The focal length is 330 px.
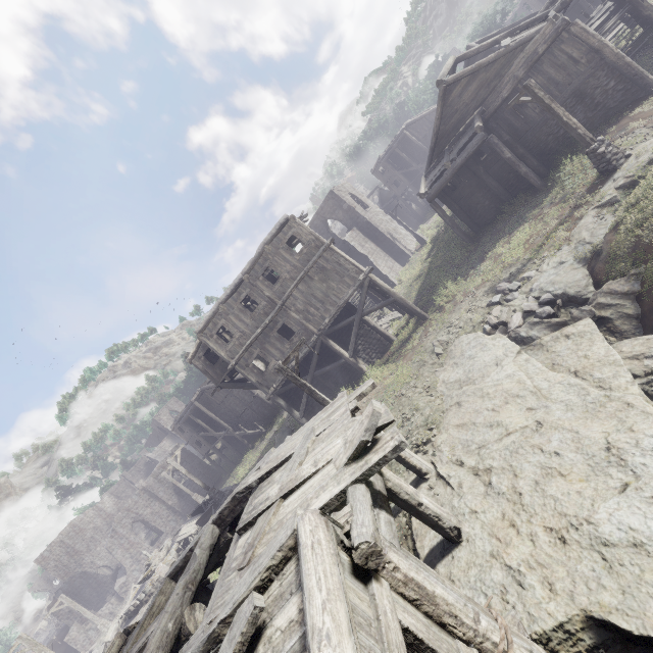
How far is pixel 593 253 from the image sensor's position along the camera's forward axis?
11039 millimetres

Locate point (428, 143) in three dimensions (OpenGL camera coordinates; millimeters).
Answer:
(13982, 25225, -44969)

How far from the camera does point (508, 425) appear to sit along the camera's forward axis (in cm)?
753

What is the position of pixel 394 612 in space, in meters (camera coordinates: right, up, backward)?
(0.66, -2.78, -3.17)

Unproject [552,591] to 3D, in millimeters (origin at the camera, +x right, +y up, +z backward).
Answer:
(3088, -3618, -4461)

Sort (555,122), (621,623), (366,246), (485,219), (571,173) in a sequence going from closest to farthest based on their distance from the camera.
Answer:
(621,623) < (571,173) < (555,122) < (485,219) < (366,246)

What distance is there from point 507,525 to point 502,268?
1207cm

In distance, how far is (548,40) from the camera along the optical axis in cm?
1568

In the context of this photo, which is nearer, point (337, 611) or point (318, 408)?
point (337, 611)

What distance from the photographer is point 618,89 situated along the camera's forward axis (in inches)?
616

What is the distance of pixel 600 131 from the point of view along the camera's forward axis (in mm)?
16062

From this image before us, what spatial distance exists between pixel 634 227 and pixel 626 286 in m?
1.93

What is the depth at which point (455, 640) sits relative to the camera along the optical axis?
140 inches

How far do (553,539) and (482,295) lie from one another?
11.6 m

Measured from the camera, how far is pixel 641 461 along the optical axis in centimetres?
485

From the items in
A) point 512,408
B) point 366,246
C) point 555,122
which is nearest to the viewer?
point 512,408

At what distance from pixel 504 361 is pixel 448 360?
402 cm

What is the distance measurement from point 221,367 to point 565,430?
19.4m

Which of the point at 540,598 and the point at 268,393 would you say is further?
the point at 268,393

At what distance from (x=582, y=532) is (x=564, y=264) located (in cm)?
974

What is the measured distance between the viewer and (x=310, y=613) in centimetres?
277

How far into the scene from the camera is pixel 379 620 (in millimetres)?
3002

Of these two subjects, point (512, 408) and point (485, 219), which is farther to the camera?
point (485, 219)
